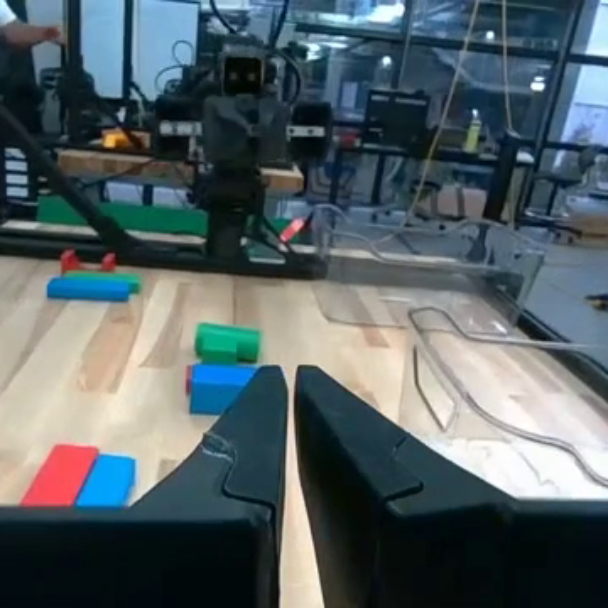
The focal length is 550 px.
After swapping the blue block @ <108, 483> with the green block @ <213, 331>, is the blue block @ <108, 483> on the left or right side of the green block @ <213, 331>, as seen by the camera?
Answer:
right
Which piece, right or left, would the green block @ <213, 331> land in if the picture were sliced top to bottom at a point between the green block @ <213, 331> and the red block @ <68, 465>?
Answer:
right
